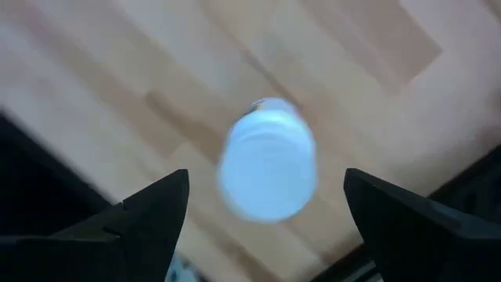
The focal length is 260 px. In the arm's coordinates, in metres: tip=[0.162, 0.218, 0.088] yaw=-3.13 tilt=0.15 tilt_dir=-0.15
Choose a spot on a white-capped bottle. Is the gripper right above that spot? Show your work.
White-capped bottle: pixel (268, 169)
Going straight down, the gripper lands at: (273, 179)
Error right in the picture ≈ -0.002 m
Error up in the picture ≈ 0.004 m
Picture right, in the arm's axes = (cos(yaw), sin(yaw)) = (cos(-3.13), sin(-3.13)) = (-1.000, -0.012)
Picture up, in the arm's axes = (-sin(yaw), cos(yaw)) = (0.012, -1.000)
Move = error right · picture right + error up · picture up = -0.002 · (-1.000, -0.012) + 0.004 · (0.012, -1.000) = (0.002, -0.004) m
New position = tip + move = (0.162, 0.218) + (0.002, -0.004) = (0.164, 0.214) m
Distance to move = √(0.002² + (-0.004)²) = 0.004 m
Lined up (within 0.02 m)? 0.004 < 0.02, so yes
